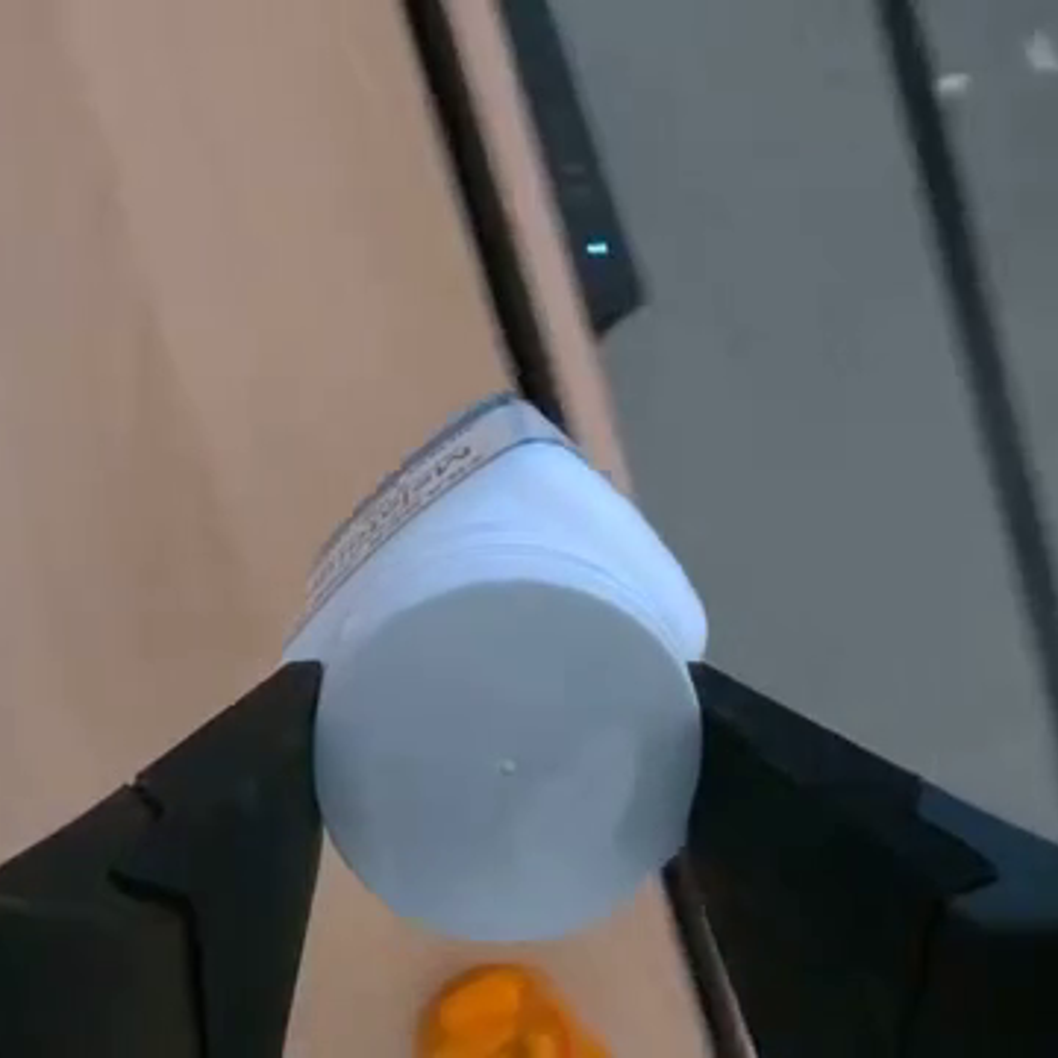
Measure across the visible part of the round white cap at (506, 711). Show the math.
True size ≈ 3.6 cm
Opposite edges: (506, 583), (506, 938)
Size in the image = 938 - 583 = 355 px
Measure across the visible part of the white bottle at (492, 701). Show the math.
True size ≈ 4.9 cm
Opposite edges: (338, 846), (660, 545)
Size in the image = √((660 - 338)² + (846 - 545)²) = 441 px
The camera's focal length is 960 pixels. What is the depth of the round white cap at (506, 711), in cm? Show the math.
Distance = focal length · true size / size in the image = 960 · 3.6 / 355 = 9.7 cm
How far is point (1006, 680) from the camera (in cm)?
133.0
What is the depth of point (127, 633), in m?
0.20
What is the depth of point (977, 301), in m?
1.29
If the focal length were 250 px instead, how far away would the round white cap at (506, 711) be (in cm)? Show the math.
Distance = focal length · true size / size in the image = 250 · 3.6 / 355 = 2.5 cm
